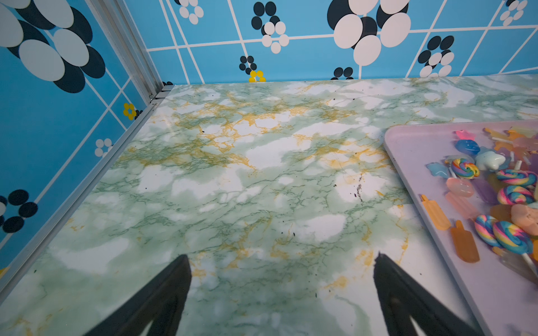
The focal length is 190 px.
Prompt: Determine, in the wrist camera frame, whether the TCP must shift up or down to point straight at the lilac tray located at [501, 295].
A) up
B) down
Response: B) down

Prompt: How far must you still advance to be level with the lilac tray located at [501, 295]?
Response: 0.023 meters

Prompt: Give me the side offset to the lilac tray located at [501, 295], measured from the fingertips.
A) right: 0.175 meters
B) left: 0.175 meters
Response: A) right: 0.175 meters

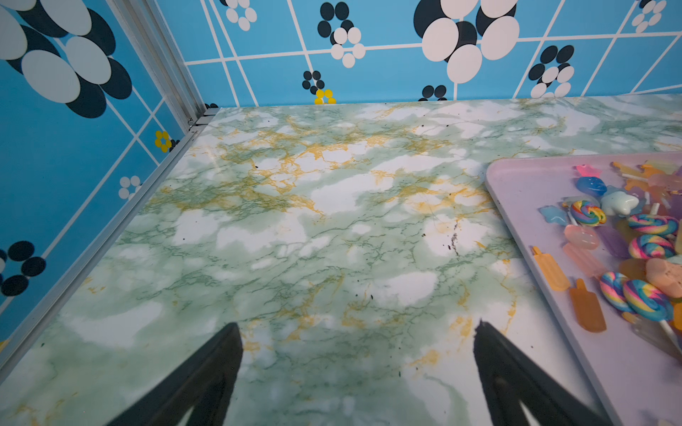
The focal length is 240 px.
Prompt: Determine, in the wrist camera frame, whether the TCP must shift up or down to point straight at the lilac tray located at [633, 373].
A) up
B) down
Response: B) down

Prompt: How far must you still advance to be level with the lilac tray located at [633, 373]?
Response: 0.024 meters

Prompt: Give me the side offset to the lilac tray located at [633, 373], measured from the fingertips.
A) right: 0.174 meters
B) left: 0.174 meters
Response: A) right: 0.174 meters

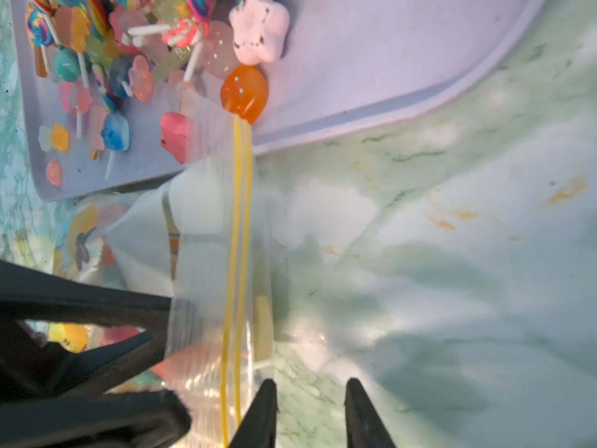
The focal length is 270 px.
Prompt: Determine, in the wrist camera frame, whether the TCP must shift up or down to point straight at the lilac tray located at [375, 62].
A) down
B) up
Response: B) up

Prompt: How far must you still advance to be level with the lilac tray located at [375, 62]?
A) 0.045 meters
B) 0.095 meters
C) 0.426 meters
D) 0.201 meters
Response: A) 0.045 meters

Prompt: Give me the side offset to the lilac tray located at [375, 62], measured from the fingertips.
A) right: 0.024 meters
B) left: 0.024 meters
Response: A) right: 0.024 meters

